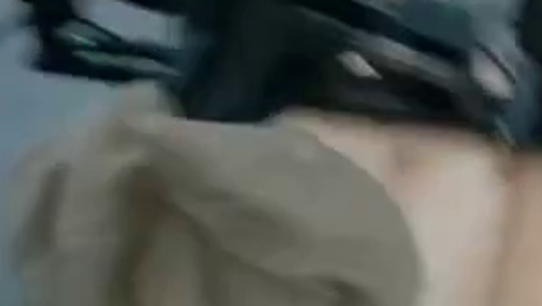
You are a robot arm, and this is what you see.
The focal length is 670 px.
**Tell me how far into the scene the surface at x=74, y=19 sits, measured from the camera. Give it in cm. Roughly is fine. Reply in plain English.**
The depth of the surface at x=74, y=19 is 87 centimetres.

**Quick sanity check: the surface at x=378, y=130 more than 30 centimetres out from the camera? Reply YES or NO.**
YES

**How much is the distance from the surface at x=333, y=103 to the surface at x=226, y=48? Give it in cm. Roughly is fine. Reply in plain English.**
distance from the surface at x=333, y=103 to the surface at x=226, y=48 is roughly 50 centimetres

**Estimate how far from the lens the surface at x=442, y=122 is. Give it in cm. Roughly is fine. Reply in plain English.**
The estimated depth of the surface at x=442, y=122 from the camera is 71 centimetres.

